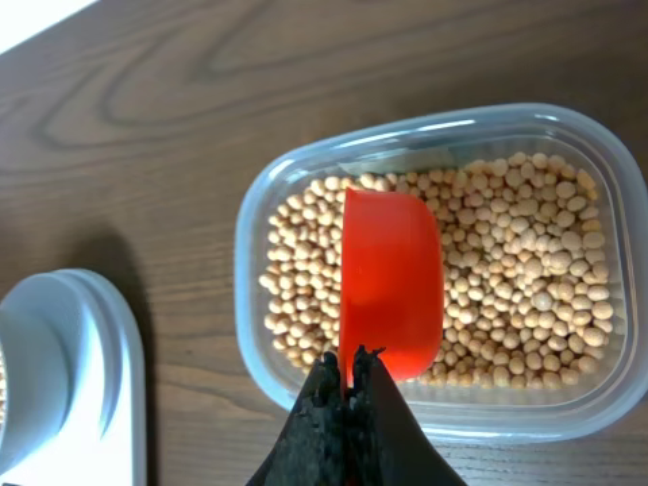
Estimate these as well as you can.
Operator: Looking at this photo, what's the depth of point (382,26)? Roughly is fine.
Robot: roughly 0.26 meters
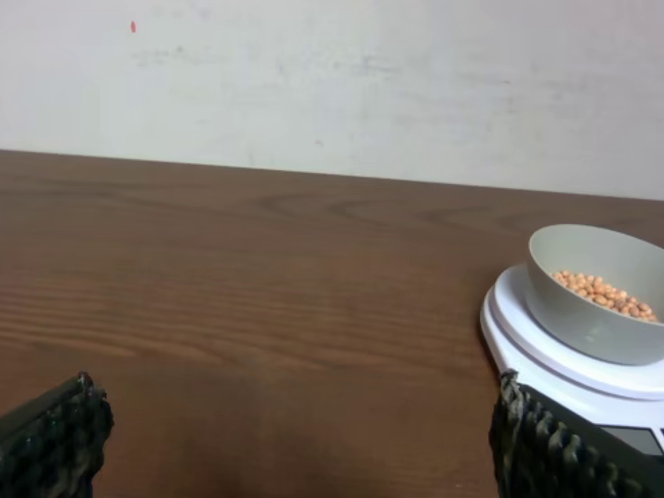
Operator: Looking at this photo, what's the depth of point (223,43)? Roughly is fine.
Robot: roughly 0.52 meters
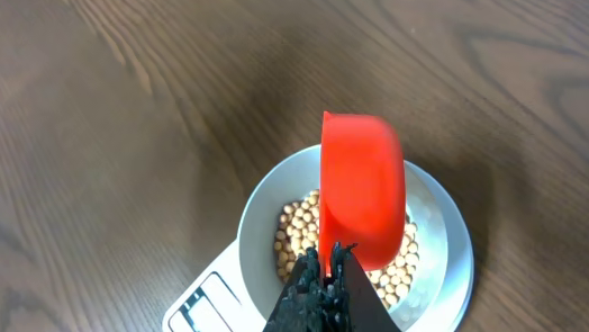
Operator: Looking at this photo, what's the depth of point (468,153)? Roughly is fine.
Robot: roughly 0.29 meters
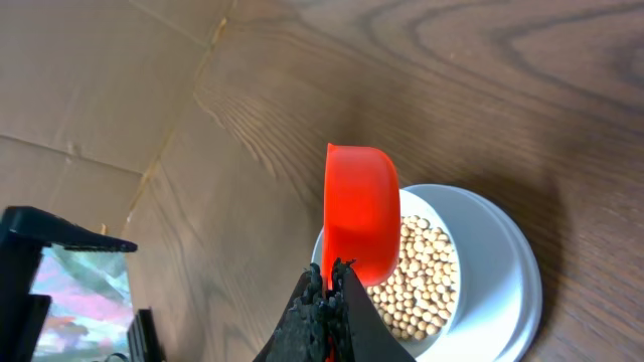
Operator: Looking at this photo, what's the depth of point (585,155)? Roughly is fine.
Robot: roughly 0.23 meters
